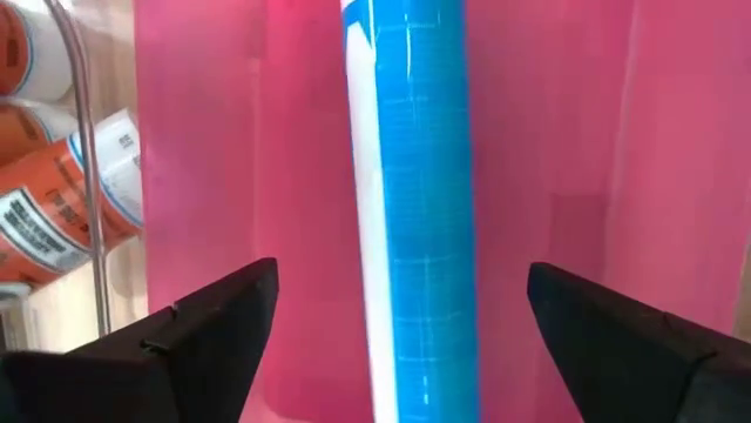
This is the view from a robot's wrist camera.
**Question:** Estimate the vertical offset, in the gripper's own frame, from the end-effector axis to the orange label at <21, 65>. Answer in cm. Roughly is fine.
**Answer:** Go 6 centimetres up.

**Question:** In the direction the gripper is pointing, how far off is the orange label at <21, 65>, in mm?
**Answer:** 94 millimetres forward.

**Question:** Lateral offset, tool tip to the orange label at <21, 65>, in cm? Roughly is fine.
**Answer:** About 18 centimetres left.

